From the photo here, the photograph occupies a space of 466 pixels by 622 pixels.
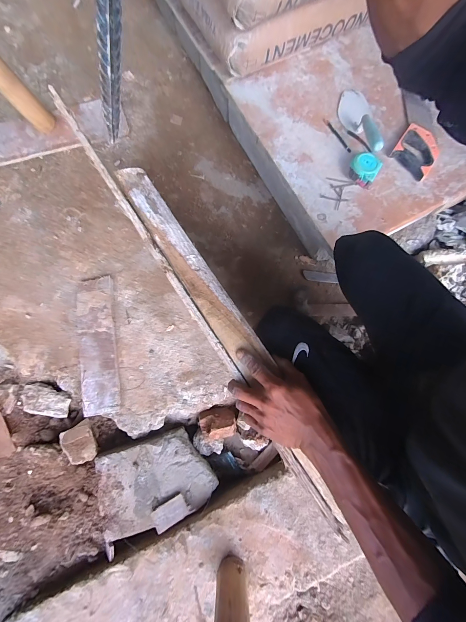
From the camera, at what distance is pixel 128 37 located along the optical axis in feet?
3.050

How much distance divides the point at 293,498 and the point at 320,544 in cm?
11.1

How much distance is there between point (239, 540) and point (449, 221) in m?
1.105

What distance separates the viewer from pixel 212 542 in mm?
629

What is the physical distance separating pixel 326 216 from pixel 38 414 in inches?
38.62

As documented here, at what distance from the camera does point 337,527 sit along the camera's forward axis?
37.2 cm

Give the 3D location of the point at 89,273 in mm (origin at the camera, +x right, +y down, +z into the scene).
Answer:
(-444, -116, 818)

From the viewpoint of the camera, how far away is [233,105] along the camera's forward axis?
80.2 cm

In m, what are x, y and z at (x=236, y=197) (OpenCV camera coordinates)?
(0.012, -0.371, 0.867)

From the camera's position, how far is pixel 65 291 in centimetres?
81.0

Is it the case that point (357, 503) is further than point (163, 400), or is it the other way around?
point (163, 400)

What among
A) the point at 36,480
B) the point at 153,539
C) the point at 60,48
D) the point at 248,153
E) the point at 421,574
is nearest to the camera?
the point at 421,574

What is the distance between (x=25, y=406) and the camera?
0.761m

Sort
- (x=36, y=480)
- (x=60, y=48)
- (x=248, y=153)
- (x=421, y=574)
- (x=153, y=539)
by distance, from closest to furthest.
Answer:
(x=421, y=574), (x=153, y=539), (x=36, y=480), (x=248, y=153), (x=60, y=48)

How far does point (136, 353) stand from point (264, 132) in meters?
0.729

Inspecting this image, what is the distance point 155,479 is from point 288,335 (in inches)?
21.71

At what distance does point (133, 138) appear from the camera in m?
0.903

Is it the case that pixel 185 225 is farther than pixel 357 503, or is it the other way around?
pixel 185 225

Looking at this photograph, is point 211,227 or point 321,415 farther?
point 211,227

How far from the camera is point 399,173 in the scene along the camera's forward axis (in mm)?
735

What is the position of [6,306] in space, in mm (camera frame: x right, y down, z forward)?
(-683, -15, 798)

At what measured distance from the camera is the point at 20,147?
857 millimetres

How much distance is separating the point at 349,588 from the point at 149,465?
0.560m
